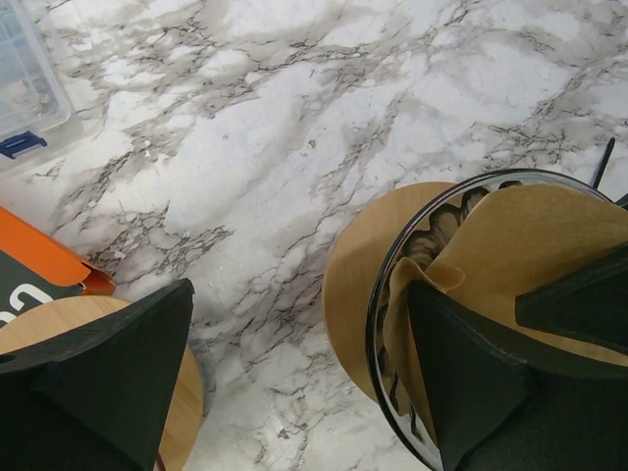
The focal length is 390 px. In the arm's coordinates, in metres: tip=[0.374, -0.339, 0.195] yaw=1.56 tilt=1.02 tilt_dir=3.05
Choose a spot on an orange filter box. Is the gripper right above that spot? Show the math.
Orange filter box: pixel (42, 272)
Going straight down, the gripper lands at: (282, 293)
Offset right in the image ≈ -0.159 m
Offset up in the image ≈ 0.013 m
Image right, in the arm's axes = (cos(yaw), sin(yaw)) = (cos(1.56), sin(1.56)) = (0.011, 1.000)
Image up, in the arm's axes = (-sin(yaw), cos(yaw)) = (-1.000, 0.011)
Move = offset right × image right + offset up × image up = -0.159 × (0.011, 1.000) + 0.013 × (-1.000, 0.011) = (-0.015, -0.159) m
Target = tip + move = (0.374, -0.339) + (-0.015, -0.159) = (0.359, -0.498) m
Length of the move = √((-0.015)² + (-0.159)²) = 0.160 m
Lined up (within 0.02 m)? 0.160 ≥ 0.02, so no
